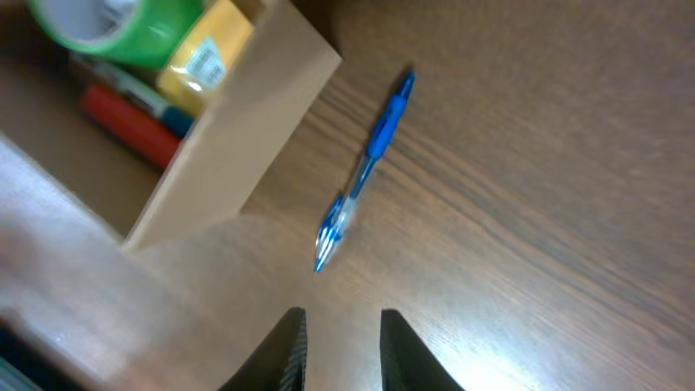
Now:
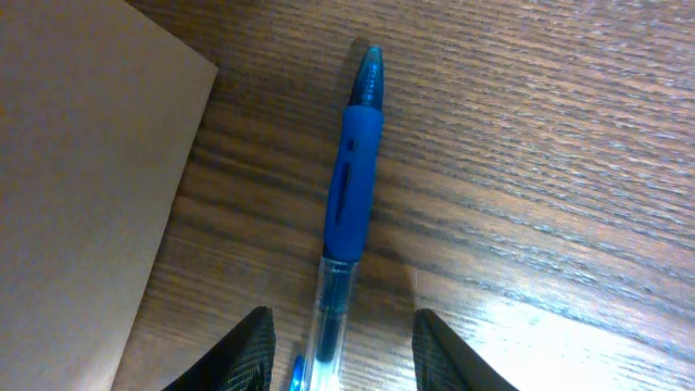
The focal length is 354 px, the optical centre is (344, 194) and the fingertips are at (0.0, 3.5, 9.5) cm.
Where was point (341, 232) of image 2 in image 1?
[375, 146]
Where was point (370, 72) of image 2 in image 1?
[407, 83]
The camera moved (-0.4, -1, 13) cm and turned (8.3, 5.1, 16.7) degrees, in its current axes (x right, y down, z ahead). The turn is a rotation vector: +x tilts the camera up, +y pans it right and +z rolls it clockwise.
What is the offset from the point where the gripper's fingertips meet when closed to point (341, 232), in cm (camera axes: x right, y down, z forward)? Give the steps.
Match in image 1: (375, 146)
Lens distortion: small
Without the rotation = (375, 146) rotated by (-8.3, -5.1, -16.7) degrees = (336, 195)
Parallax in y = 195 - 232 = -37 px
Pixels from centre = 195 - 194 = 1 px
Depth = (focal length * move down - pixels from centre * move ahead) / parallax = (354 * (-1) - 1 * 13) / (-37) = (-354 - 13) / (-37) = -367 / (-37) = 9.9 cm
Right of the camera = (x - centre x) * depth / focal length = (341 - 344) * 9.9 / 354 = -0.1 cm
Down from the camera = (y - centre y) * depth / focal length = (232 - 194) * 9.9 / 354 = 1.1 cm
From the fingertips = (right, down, depth) - fingertips = (-0.1, 1.1, 9.9) - (0.0, 3.5, 9.5) = (-0.1, -2.4, 0.4) cm
Between the fingers? no
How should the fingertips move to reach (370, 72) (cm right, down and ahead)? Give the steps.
Match in image 1: (407, 83)
Lens distortion: small
Without the rotation = (407, 83) rotated by (-8.3, -5.1, -16.7) degrees = (348, 129)
Parallax in y = 129 - 72 = 57 px
Pixels from centre = 129 - 194 = -65 px
Depth = (focal length * move down - pixels from centre * move ahead) / parallax = (354 * (-1) - (-65) * 13) / 57 = (-354 - (-845)) / 57 = 491 / 57 = 8.6 cm
Right of the camera = (x - centre x) * depth / focal length = (370 - 344) * 8.6 / 354 = 0.6 cm
Down from the camera = (y - centre y) * depth / focal length = (72 - 194) * 8.6 / 354 = -3.0 cm
From the fingertips = (right, down, depth) - fingertips = (0.6, -3.0, 8.6) - (0.0, 3.5, 9.5) = (0.6, -6.5, -0.9) cm
Between the fingers? no
